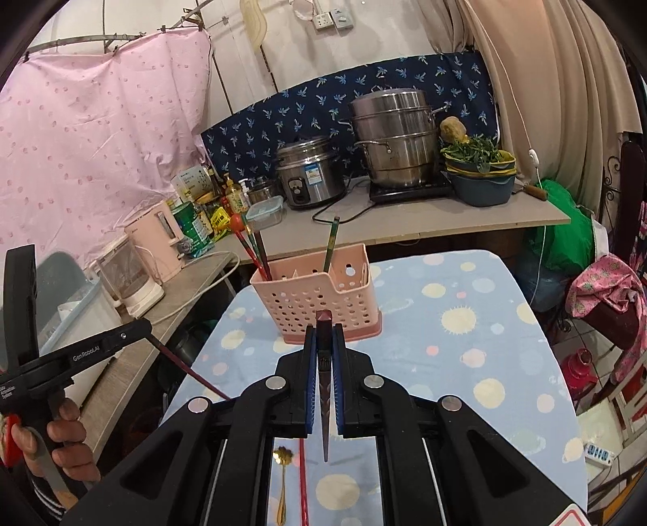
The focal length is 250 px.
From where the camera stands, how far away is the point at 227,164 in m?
1.206

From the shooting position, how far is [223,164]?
1209 mm

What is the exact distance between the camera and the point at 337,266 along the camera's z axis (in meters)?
0.413

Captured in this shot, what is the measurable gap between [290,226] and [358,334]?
1.813ft

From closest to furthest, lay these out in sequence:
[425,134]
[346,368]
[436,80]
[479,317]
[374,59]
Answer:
[346,368] → [479,317] → [425,134] → [436,80] → [374,59]

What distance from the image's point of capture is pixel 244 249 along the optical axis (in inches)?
32.35

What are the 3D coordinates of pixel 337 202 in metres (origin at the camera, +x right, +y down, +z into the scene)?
(0.045, -0.266, 0.943)

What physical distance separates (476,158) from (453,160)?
89 millimetres

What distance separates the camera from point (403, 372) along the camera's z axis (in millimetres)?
333

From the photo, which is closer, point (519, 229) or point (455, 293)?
point (455, 293)

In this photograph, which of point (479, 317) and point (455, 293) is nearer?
point (479, 317)

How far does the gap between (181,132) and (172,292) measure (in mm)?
834

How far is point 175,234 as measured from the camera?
72.9 centimetres

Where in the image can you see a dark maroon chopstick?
(324, 397)

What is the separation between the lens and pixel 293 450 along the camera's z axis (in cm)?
27.8

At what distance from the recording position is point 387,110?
1.999 feet

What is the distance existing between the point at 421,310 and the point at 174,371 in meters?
0.724

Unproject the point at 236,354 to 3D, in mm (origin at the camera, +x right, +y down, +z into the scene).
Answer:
(-182, 169, 473)
